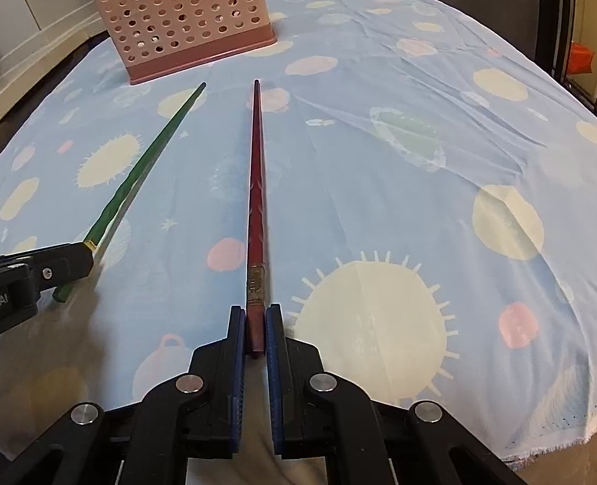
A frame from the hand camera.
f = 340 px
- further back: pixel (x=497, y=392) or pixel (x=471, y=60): pixel (x=471, y=60)
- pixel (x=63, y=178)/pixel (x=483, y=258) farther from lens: pixel (x=63, y=178)
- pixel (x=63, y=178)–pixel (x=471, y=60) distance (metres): 0.387
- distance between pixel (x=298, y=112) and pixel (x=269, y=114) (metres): 0.022
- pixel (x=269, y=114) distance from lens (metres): 0.235
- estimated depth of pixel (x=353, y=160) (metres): 0.190
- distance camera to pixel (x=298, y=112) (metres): 0.230
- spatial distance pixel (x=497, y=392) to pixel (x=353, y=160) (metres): 0.142
